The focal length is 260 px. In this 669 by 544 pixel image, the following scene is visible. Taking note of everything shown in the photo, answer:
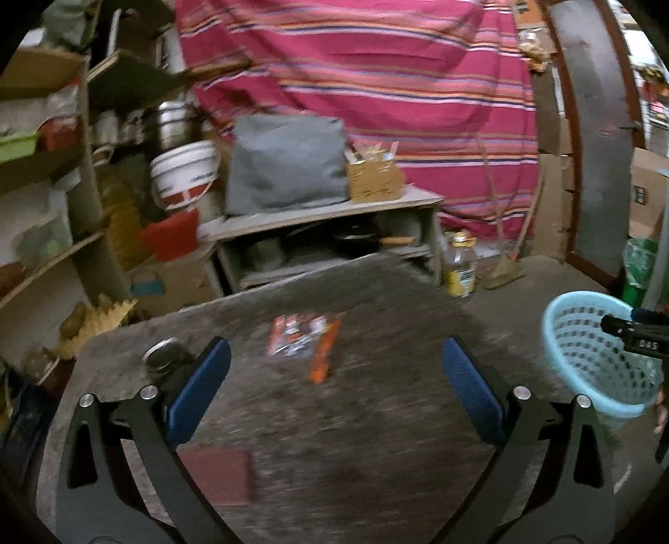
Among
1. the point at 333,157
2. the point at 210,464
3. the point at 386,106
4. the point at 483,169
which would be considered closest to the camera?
the point at 210,464

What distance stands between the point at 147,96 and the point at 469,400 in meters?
1.459

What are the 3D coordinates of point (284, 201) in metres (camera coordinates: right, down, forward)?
(-0.172, -0.227, 0.869)

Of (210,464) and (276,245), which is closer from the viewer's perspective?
(210,464)

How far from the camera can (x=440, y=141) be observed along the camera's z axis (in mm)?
1072

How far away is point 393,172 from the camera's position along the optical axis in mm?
783

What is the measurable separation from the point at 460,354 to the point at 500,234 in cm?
145.8

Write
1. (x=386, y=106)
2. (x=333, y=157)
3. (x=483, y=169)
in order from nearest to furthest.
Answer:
(x=333, y=157)
(x=386, y=106)
(x=483, y=169)

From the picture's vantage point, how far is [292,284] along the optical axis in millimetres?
479

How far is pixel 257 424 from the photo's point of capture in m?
0.224

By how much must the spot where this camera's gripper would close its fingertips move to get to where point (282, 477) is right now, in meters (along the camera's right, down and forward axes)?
(-0.045, 0.149, 0.036)

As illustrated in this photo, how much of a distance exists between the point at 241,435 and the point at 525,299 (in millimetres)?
1341

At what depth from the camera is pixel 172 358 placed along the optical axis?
231 mm

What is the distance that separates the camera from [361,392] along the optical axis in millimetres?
248

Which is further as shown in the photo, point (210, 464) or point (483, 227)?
point (483, 227)

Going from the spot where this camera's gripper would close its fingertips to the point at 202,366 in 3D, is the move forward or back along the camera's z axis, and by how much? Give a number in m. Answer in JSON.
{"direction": "back", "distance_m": 0.049}

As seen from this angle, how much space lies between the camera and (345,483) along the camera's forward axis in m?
0.156

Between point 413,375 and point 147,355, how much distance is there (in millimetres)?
312

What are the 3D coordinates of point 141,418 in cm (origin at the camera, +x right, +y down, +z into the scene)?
(-5.6, 4.4, 4.9)

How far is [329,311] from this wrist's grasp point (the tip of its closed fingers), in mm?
263

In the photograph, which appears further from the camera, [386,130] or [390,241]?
[386,130]

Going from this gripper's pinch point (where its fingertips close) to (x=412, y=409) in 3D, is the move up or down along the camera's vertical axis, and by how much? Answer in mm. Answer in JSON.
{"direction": "down", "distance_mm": 104}

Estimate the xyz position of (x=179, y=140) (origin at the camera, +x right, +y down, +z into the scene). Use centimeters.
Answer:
(-61.3, -50.0, 79.5)

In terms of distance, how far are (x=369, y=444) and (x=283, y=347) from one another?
0.155 metres

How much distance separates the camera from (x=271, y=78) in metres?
0.889

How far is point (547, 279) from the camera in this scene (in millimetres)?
1122

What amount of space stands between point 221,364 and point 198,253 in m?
0.739
